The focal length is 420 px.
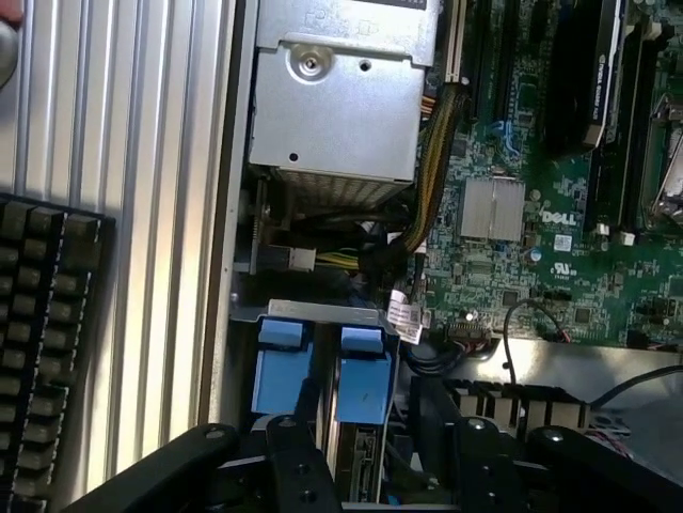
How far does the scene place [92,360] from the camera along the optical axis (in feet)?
1.059

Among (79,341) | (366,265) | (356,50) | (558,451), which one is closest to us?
(558,451)

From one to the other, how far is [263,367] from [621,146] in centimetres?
28.1

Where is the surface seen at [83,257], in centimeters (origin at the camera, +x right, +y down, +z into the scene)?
(-18.2, -0.3, 29.5)

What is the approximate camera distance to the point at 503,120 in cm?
29.6

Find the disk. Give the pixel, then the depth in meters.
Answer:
(360, 374), 0.171 meters

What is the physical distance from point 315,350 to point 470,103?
0.717 feet

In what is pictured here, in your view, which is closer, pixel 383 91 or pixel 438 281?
pixel 383 91

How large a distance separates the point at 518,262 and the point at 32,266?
1.132 feet

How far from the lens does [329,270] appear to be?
0.243 meters

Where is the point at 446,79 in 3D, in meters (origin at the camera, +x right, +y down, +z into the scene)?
(0.074, -0.127, 0.291)

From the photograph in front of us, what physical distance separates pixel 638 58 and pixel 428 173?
0.202m

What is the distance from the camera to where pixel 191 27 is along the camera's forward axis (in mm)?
318

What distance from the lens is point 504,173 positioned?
309 mm

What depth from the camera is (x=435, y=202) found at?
0.231 meters

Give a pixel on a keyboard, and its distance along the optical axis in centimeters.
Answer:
(43, 354), 28.9 centimeters

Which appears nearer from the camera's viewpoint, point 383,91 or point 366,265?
point 383,91

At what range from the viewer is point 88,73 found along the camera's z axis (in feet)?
1.035

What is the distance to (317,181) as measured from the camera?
0.180 metres
